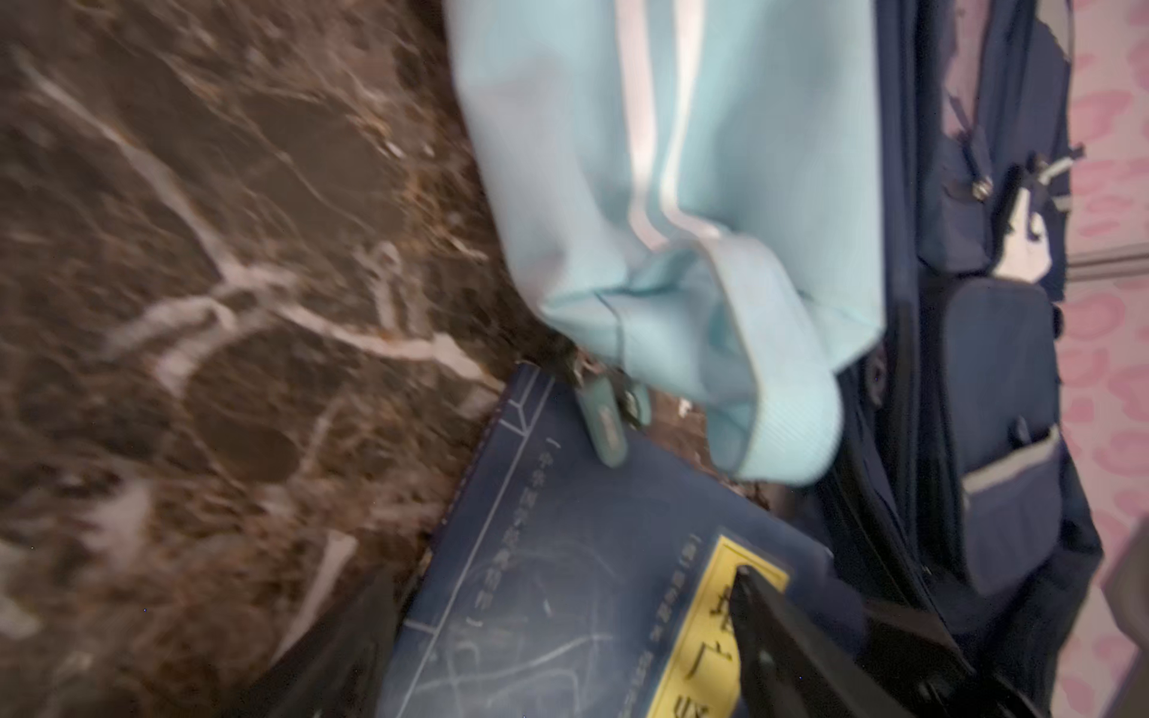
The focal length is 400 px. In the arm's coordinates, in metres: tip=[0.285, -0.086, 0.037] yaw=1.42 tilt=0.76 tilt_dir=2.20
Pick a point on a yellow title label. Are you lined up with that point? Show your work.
Yellow title label: pixel (696, 691)
Spot straight below the gripper: (514, 557)
Gap right in the picture ≈ 0.059 m
Gap up in the picture ≈ -0.050 m
Picture right, in the arm's axes = (cos(yaw), sin(yaw)) = (cos(1.42), sin(1.42)) = (0.150, 0.989)
Picture up, in the arm's axes = (-sin(yaw), cos(yaw)) = (-0.989, 0.150)
Move = gap right · picture right + gap up · picture up = 0.059 · (0.150, 0.989) + (-0.050) · (-0.989, 0.150) = (0.058, 0.051) m
Target = tip + move = (0.285, -0.086) + (0.058, 0.051) = (0.343, -0.035) m
Distance to move = √(0.058² + 0.051²) = 0.077 m
Lined up (within 0.02 m)? 0.077 ≥ 0.02, so no
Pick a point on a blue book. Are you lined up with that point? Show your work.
Blue book: pixel (568, 614)
Spot straight below the gripper: (514, 557)
Gap right in the picture ≈ 0.016 m
Gap up in the picture ≈ -0.019 m
Picture right, in the arm's axes = (cos(yaw), sin(yaw)) = (cos(1.42), sin(1.42)) = (0.150, 0.989)
Picture up, in the arm's axes = (-sin(yaw), cos(yaw)) = (-0.989, 0.150)
Move = gap right · picture right + gap up · picture up = 0.016 · (0.150, 0.989) + (-0.019) · (-0.989, 0.150) = (0.021, 0.013) m
Target = tip + move = (0.285, -0.086) + (0.021, 0.013) = (0.306, -0.073) m
Distance to move = √(0.021² + 0.013²) = 0.025 m
Lined up (within 0.02 m)? 0.025 ≥ 0.02, so no
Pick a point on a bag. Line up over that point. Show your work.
Bag: pixel (672, 128)
Spot straight below the gripper: (514, 557)
Gap right in the picture ≈ 0.033 m
Gap up in the picture ≈ 0.110 m
Picture right, in the arm's axes = (cos(yaw), sin(yaw)) = (cos(1.42), sin(1.42)) = (0.150, 0.989)
Picture up, in the arm's axes = (-sin(yaw), cos(yaw)) = (-0.989, 0.150)
Move = gap right · picture right + gap up · picture up = 0.033 · (0.150, 0.989) + 0.110 · (-0.989, 0.150) = (-0.104, 0.049) m
Target = tip + move = (0.285, -0.086) + (-0.104, 0.049) = (0.181, -0.037) m
Distance to move = √((-0.104)² + 0.049²) = 0.115 m
Lined up to begin with (within 0.02 m)? 0.115 ≥ 0.02, so no
